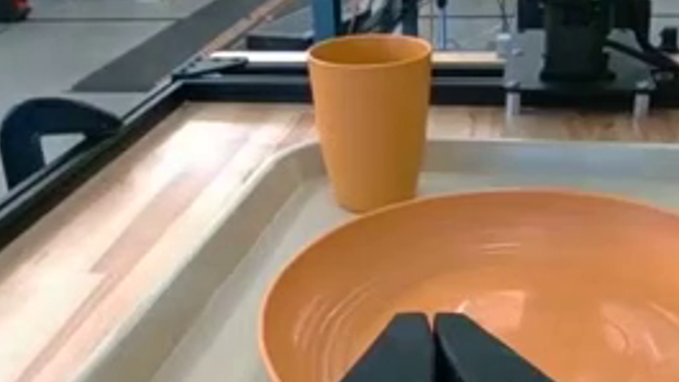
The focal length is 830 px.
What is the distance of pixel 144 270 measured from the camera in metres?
0.499

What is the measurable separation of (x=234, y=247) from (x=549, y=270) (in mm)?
183

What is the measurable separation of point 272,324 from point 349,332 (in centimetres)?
4.8

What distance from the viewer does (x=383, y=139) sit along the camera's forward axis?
51.2cm

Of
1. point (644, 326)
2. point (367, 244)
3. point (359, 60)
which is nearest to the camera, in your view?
point (644, 326)

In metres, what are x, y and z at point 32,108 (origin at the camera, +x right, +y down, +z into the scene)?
(-0.242, -0.064, 0.660)

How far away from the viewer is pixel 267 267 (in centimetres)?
48.7

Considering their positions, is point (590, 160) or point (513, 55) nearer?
point (590, 160)

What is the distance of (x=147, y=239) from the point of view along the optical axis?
53.5 cm

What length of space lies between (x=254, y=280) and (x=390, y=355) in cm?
38.9

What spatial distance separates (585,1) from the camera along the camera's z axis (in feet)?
2.268

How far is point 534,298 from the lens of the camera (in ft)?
1.404

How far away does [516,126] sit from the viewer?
2.250ft

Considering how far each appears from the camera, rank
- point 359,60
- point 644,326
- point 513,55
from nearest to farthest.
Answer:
point 644,326 < point 359,60 < point 513,55

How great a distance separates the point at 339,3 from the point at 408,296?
143.6 cm

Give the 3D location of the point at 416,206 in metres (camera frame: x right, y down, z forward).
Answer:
(0.043, 0.009, 0.468)

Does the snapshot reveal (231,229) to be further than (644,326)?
Yes

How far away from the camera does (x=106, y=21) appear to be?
497.3cm

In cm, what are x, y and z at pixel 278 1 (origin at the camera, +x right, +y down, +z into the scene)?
(-36.0, -111.7, 494.0)

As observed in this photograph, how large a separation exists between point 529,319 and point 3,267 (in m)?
0.318

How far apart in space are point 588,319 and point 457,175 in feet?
0.669

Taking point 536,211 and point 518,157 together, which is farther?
point 518,157

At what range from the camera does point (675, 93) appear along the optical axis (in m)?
0.701
